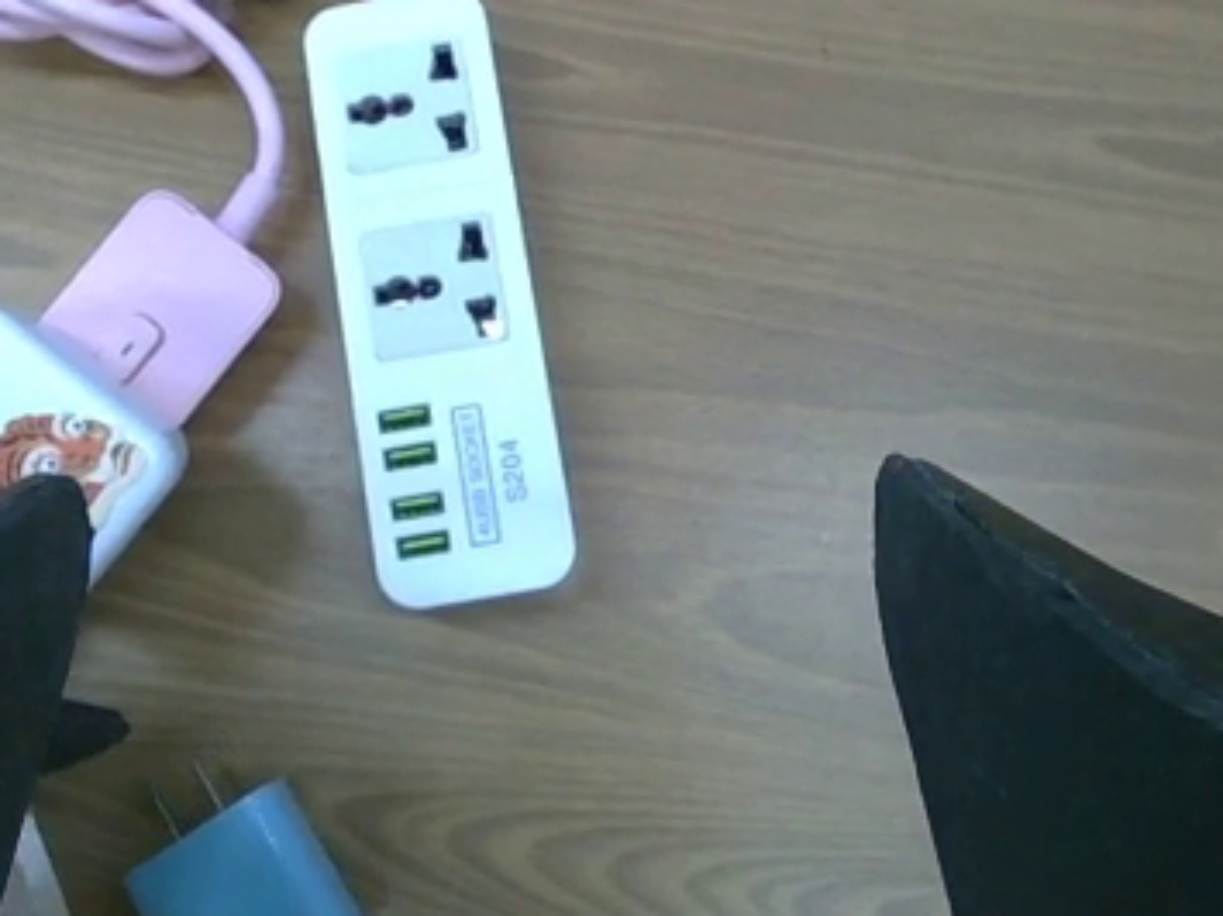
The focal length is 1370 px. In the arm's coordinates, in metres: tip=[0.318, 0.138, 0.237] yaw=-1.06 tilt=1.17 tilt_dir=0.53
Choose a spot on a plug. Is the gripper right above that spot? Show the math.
Plug: at (246, 907)
Going straight down, the gripper lands at: (559, 634)
Gap right in the image ~ -0.071 m
Gap up in the image ~ -0.062 m
Image right, in the arm's axes = (cos(yaw), sin(yaw)) = (cos(-1.06), sin(-1.06)) = (0.489, -0.872)
Image up, in the arm's axes = (-sin(yaw), cos(yaw)) = (0.872, 0.489)
Move = gap right * image right + gap up * image up = -0.071 * (0.489, -0.872) + (-0.062) * (0.872, 0.489) = (-0.089, 0.032) m
New position = tip + move = (0.318, 0.138) + (-0.089, 0.032) = (0.229, 0.170) m
Distance to move = sqrt((-0.089)**2 + 0.032**2) = 0.095 m
Lined up (within 0.02 m)? 0.095 >= 0.02, so no
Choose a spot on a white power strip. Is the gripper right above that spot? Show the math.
White power strip: at (466, 487)
Going straight down, the gripper lands at: (559, 634)
Gap right in the image ~ -0.020 m
Gap up in the image ~ 0.033 m
Image right, in the arm's axes = (cos(yaw), sin(yaw)) = (cos(-1.06), sin(-1.06)) = (0.489, -0.872)
Image up, in the arm's axes = (-sin(yaw), cos(yaw)) = (0.872, 0.489)
Move = gap right * image right + gap up * image up = -0.020 * (0.489, -0.872) + 0.033 * (0.872, 0.489) = (0.019, 0.034) m
New position = tip + move = (0.318, 0.138) + (0.019, 0.034) = (0.337, 0.172) m
Distance to move = sqrt(0.019**2 + 0.034**2) = 0.039 m
Lined up (within 0.02 m)? 0.039 >= 0.02, so no
